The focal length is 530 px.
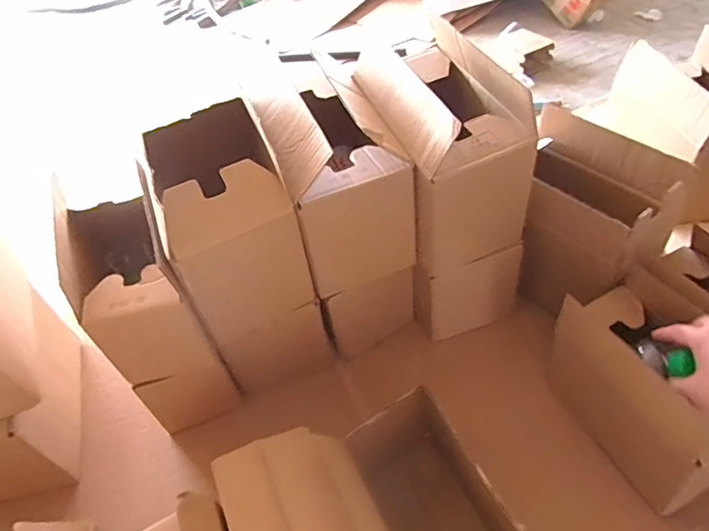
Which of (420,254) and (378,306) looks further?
(378,306)

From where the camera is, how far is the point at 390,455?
0.668m

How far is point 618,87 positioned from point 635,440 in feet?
2.221

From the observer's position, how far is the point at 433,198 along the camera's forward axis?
0.542 metres

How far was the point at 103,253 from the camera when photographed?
27.20 inches

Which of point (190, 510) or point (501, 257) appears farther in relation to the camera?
point (501, 257)

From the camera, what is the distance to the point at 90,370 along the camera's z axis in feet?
2.571

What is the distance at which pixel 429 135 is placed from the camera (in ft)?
1.750

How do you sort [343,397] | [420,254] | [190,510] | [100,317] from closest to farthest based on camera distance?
1. [190,510]
2. [100,317]
3. [420,254]
4. [343,397]

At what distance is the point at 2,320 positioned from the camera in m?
0.585

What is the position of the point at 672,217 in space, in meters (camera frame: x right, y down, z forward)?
(0.391, -0.059, 0.646)

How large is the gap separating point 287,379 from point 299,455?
0.786 ft

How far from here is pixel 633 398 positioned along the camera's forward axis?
1.767 feet

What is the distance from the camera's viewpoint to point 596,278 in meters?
0.660

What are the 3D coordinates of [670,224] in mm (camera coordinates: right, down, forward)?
(393, -51, 654)

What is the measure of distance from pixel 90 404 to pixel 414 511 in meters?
0.478

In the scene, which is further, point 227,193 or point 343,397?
point 343,397

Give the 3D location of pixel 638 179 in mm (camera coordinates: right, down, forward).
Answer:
(372, -113, 690)

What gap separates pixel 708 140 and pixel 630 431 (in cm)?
45.6

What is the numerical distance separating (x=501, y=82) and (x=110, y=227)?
508 millimetres

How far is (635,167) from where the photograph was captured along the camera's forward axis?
0.687 metres

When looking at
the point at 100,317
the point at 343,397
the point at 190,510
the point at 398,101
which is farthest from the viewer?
the point at 343,397

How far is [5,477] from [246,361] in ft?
1.044
